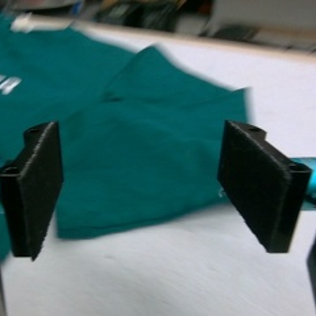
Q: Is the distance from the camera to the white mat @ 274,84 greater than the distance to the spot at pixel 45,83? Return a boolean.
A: true
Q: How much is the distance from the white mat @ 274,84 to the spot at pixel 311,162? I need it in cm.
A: 25.9
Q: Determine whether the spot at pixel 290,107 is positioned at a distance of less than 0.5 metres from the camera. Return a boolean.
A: true
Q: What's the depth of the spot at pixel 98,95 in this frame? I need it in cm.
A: 26.4
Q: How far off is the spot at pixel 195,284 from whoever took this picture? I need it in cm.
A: 14.8
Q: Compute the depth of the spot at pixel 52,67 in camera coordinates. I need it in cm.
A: 30.7
